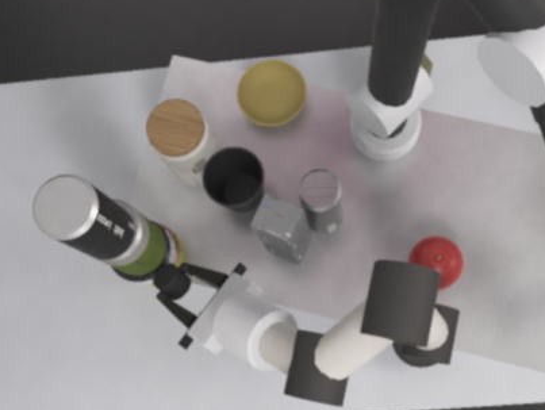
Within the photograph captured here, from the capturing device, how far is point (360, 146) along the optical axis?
3.118 feet

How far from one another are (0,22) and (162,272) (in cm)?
149.0

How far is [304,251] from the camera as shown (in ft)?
3.05

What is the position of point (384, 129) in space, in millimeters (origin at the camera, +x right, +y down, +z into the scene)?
(136, -91, 840)

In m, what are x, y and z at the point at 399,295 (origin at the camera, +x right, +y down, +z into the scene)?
(0.104, 0.074, 0.553)

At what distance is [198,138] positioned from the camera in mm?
858

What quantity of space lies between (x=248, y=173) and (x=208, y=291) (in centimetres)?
17.4

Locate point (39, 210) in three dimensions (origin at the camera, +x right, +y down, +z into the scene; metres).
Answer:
(-0.226, 0.006, 0.679)

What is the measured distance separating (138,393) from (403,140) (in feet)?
1.63

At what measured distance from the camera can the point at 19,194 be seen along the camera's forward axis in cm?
101.6

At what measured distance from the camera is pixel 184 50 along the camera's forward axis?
197.6cm

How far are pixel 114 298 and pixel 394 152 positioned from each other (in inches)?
17.17

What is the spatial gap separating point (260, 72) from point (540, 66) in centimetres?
52.9

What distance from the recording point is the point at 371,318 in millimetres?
561

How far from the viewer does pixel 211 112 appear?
101.2cm

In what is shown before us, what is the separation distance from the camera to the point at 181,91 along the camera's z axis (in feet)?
3.37

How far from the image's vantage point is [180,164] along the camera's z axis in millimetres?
886
